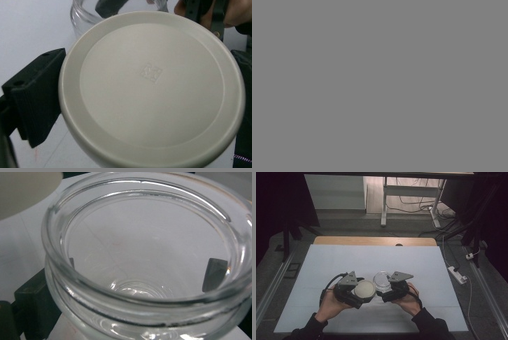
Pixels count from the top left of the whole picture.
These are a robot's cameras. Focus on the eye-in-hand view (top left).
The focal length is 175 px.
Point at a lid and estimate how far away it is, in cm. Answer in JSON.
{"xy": [152, 88], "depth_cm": 7.3}
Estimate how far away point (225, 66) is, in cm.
7.7
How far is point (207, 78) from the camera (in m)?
0.07
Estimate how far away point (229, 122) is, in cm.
6.5
